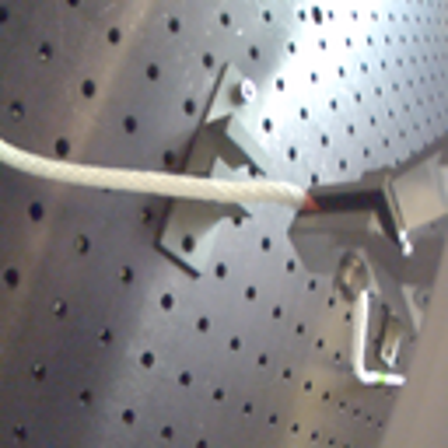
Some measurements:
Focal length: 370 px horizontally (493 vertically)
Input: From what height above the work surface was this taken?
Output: 16.8 centimetres
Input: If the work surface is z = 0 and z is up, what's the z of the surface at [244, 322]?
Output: 0.0 centimetres
